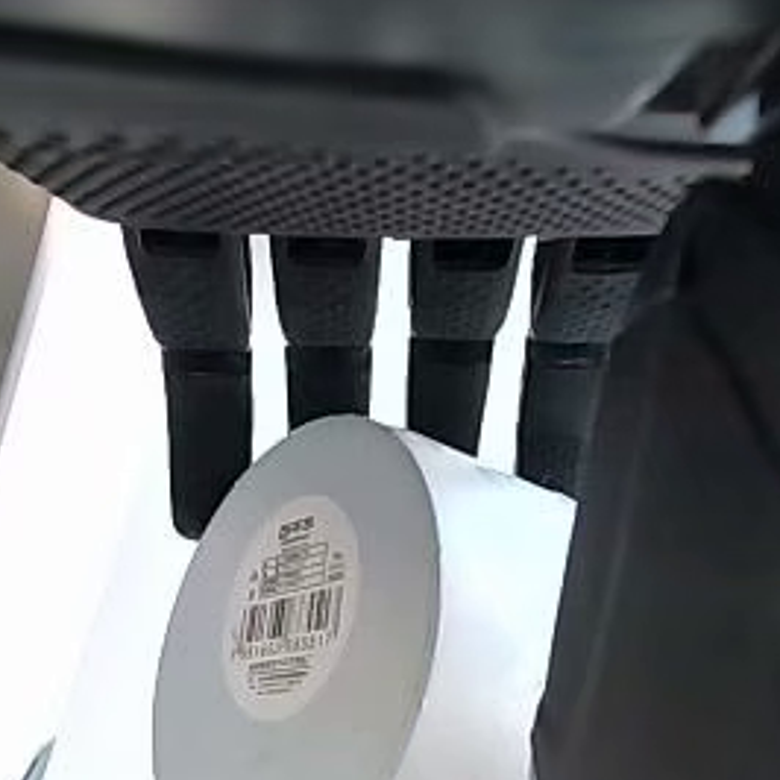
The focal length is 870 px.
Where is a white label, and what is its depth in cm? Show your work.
Location: (297, 585)
Edges: (274, 719), (311, 496)
Size in the image = √((311 − 274)² + (719 − 496)²) = 226 px
Physical size ≈ 3.3 cm
Distance = focal length × physical size / size in the image = 870 × 3.3 / 226 = 12.7 cm
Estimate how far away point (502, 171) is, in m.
0.081
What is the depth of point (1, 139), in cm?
6.6
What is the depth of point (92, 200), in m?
0.092
